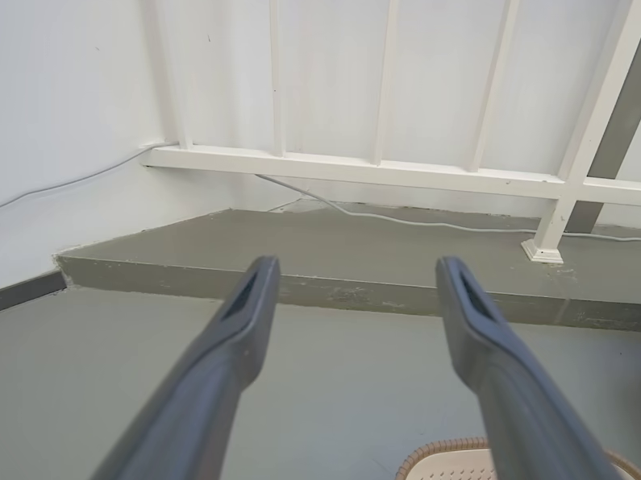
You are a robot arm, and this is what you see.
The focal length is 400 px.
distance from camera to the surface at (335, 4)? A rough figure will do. 34 inches
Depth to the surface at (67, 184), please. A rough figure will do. 29 inches
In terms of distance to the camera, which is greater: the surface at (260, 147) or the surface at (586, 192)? The surface at (260, 147)
